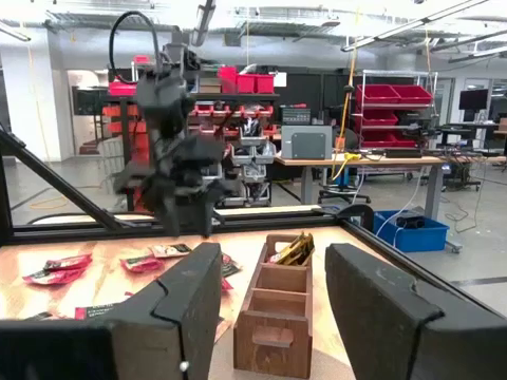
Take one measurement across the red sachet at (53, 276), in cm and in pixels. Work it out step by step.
Real span ≈ 8.5 cm
Edge pixels: (23, 278), (80, 276)
Span in the image = √((80 - 23)² + (278 - 276)²) = 57 px
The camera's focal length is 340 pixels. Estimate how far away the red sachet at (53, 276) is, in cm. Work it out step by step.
Distance from the camera = focal length · real span / span in the image = 340 · 8.5 / 57 = 50.7 cm
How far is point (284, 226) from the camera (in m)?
0.799
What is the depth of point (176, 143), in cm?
48.7
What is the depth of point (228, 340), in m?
0.403
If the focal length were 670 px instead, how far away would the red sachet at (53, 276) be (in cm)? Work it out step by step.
Distance from the camera = focal length · real span / span in the image = 670 · 8.5 / 57 = 99.9 cm
